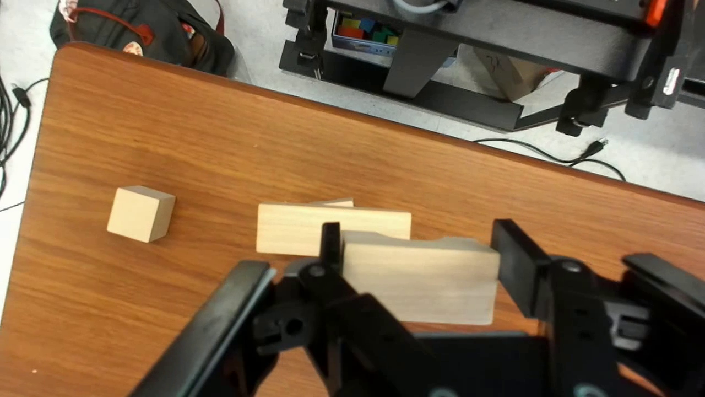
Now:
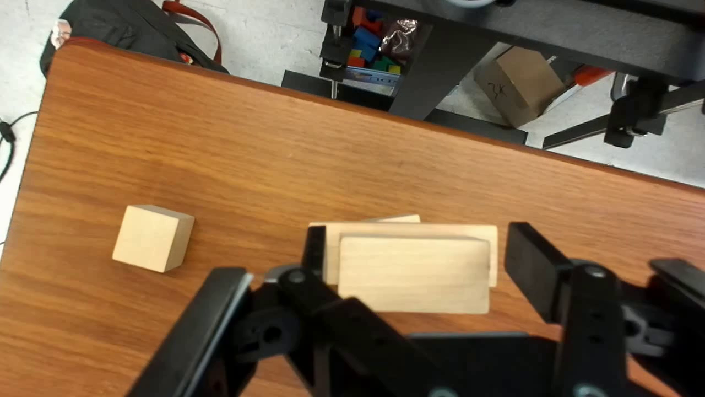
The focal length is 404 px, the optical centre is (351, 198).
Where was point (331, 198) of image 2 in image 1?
[290, 183]
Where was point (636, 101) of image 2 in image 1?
[583, 95]
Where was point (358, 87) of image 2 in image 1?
[358, 58]
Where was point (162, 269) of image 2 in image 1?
[147, 240]
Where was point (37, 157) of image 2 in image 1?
[44, 143]
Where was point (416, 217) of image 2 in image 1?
[352, 204]
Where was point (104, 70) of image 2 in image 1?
[97, 69]
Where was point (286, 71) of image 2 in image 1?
[287, 41]
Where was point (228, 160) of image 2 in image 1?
[203, 148]
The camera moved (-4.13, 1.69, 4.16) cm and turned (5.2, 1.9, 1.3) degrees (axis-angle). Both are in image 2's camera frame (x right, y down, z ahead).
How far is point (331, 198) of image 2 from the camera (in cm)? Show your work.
In image 1: (290, 183)
Lens distortion: small
Corrected for the turn = (290, 183) rotated by (-5.2, -1.9, -1.3) degrees = (276, 221)
Shift in x = 276 - 331 = -55 px
Pixels from centre = 276 - 351 = -75 px
Depth = (focal length * move right - pixels from centre * move ahead) / shift = (404 * (-4.13) - (-75) * 4.16) / (-55) = (-1668.52 - (-312)) / (-55) = -1356.52 / (-55) = 24.7 cm
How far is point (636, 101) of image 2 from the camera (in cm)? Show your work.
In image 1: (583, 95)
Lens distortion: small
Corrected for the turn = (583, 95) rotated by (-5.2, -1.9, -1.3) degrees = (559, 130)
Shift in x = 559 - 636 = -77 px
Pixels from centre = 559 - 351 = 208 px
Depth = (focal length * move right - pixels from centre * move ahead) / shift = (404 * (-4.13) - 208 * 4.16) / (-77) = (-1668.52 - 865.28) / (-77) = -2533.8 / (-77) = 32.9 cm
